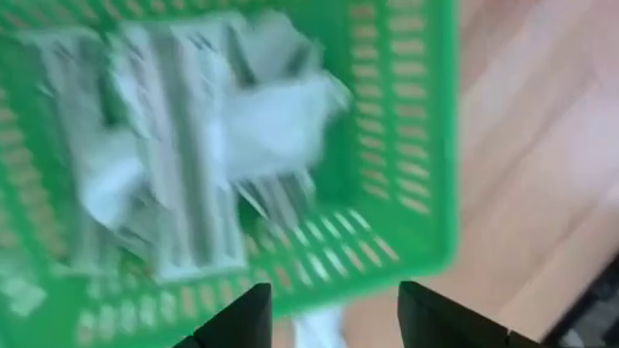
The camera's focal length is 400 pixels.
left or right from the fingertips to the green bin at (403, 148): right
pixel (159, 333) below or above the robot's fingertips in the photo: below
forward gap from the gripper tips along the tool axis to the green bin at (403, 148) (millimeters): 52
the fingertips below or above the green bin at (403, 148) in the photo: below
